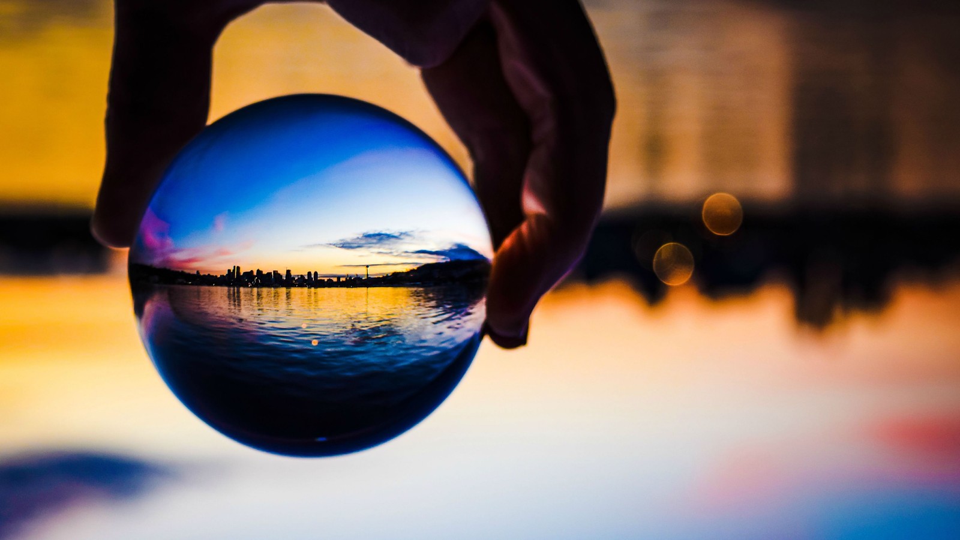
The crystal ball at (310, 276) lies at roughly twenty centimetres from the camera.
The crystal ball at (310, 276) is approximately eight centimetres in width.
